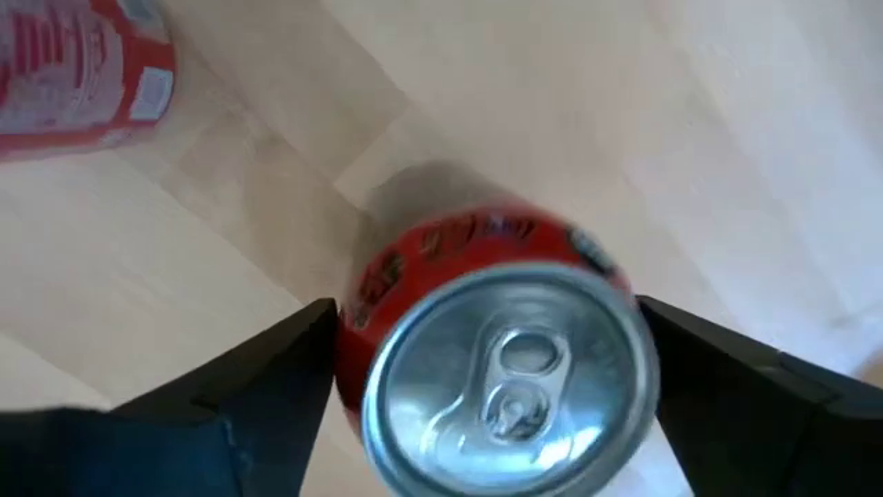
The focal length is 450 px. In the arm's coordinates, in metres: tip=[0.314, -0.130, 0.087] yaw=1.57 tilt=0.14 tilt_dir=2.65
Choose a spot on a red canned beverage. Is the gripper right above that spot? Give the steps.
Red canned beverage: at (498, 373)
Spot straight below the gripper: (485, 326)
Gap right in the image ≈ -0.001 m
Gap up in the image ≈ 0.000 m
Image right, in the arm's axes = (cos(yaw), sin(yaw)) = (cos(1.57), sin(1.57)) = (0.001, 1.000)
Image up, in the arm's axes = (-sin(yaw), cos(yaw)) = (-1.000, 0.001)
Move = gap right × image right + gap up × image up = -0.001 × (0.001, 1.000) + 0.000 × (-1.000, 0.001) = (0.000, -0.001) m
Goal = tip + move = (0.314, -0.130) + (0.000, -0.001) = (0.314, -0.131) m
Distance to move = √(0.000² + (-0.001)²) = 0.001 m
Lined up (within 0.02 m)? 0.001 < 0.02, so yes
